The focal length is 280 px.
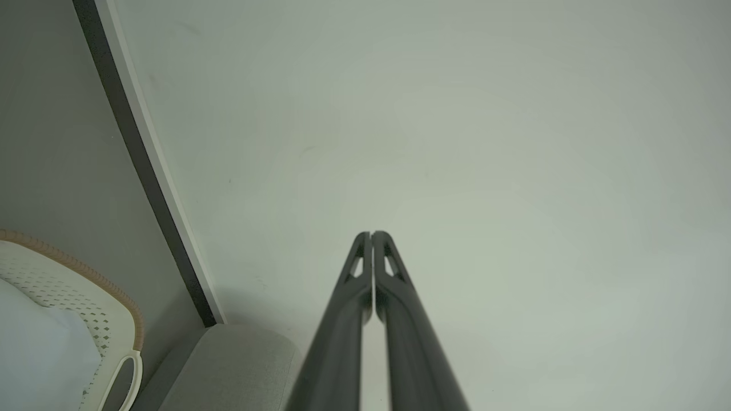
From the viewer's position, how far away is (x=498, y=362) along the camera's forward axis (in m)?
0.896

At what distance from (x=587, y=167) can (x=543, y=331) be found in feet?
1.678

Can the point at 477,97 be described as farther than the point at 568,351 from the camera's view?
No

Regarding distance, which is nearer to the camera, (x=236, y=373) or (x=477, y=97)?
(x=477, y=97)

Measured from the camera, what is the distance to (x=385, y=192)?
609mm

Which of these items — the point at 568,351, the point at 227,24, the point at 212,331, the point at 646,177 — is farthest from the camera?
the point at 568,351

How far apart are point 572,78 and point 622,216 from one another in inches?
13.67

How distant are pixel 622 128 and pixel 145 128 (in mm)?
931

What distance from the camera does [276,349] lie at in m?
0.669

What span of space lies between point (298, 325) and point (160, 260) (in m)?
0.408

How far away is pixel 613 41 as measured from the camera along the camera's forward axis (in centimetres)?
45.0

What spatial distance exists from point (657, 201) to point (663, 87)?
249mm

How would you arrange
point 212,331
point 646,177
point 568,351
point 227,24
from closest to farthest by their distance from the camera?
point 227,24 < point 646,177 < point 212,331 < point 568,351

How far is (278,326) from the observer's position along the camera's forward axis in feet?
2.770

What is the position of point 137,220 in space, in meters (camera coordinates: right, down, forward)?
(-0.501, 0.007, 0.599)

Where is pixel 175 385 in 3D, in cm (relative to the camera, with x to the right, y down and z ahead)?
(-40.1, 35.4, 56.9)

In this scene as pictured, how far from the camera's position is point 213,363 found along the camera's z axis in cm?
61.3

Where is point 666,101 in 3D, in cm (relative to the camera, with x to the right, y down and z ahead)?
(55.8, -21.6, 48.7)

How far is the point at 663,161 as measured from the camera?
0.542 m

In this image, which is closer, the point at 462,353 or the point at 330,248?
the point at 330,248

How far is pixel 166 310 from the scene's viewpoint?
0.688 m

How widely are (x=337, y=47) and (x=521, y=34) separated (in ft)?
1.011

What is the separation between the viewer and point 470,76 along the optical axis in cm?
49.1
